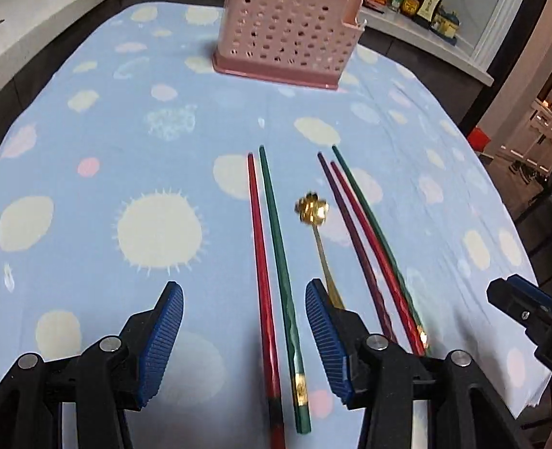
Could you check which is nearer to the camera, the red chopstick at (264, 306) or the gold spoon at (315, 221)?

The red chopstick

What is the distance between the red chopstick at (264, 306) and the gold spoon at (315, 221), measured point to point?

8.4 centimetres

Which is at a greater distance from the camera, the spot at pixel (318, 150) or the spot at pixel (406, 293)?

The spot at pixel (318, 150)

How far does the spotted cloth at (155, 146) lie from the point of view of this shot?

23.4 centimetres

